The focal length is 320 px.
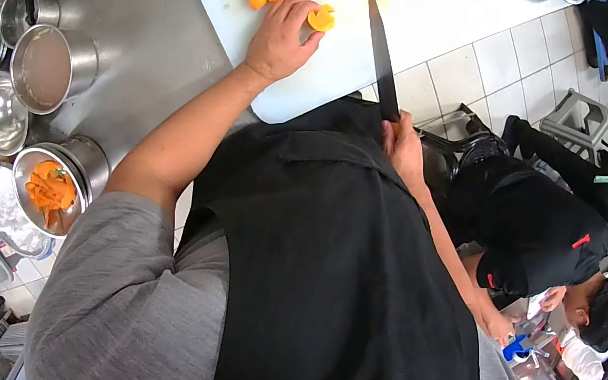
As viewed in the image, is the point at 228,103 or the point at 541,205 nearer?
the point at 228,103

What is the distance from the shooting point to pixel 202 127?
0.41m

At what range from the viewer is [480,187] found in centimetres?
94.1

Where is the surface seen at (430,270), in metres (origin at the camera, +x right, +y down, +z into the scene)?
(0.134, 0.087, 0.315)

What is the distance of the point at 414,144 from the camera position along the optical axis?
1.749 ft

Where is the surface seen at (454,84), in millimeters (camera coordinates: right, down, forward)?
(699, -466, 1310)

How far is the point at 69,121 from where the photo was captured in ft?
1.66

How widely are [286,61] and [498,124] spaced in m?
1.37

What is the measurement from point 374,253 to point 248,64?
326mm

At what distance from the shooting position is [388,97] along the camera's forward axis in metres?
0.53

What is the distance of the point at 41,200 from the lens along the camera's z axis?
431 millimetres

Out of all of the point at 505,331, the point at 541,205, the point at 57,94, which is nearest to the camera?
the point at 57,94

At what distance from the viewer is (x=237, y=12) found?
17.67 inches

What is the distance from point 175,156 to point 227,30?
23.4cm

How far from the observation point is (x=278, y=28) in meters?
0.42

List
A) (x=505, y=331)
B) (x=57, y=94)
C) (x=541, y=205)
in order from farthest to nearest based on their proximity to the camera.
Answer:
(x=505, y=331), (x=541, y=205), (x=57, y=94)

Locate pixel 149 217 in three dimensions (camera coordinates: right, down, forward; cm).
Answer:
(-14.4, 2.9, 27.8)

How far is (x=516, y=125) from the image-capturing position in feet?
4.41

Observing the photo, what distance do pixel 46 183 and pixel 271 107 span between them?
0.43 metres

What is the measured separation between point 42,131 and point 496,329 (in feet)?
4.31

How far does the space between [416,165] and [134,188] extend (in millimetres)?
441

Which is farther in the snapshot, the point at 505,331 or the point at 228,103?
the point at 505,331
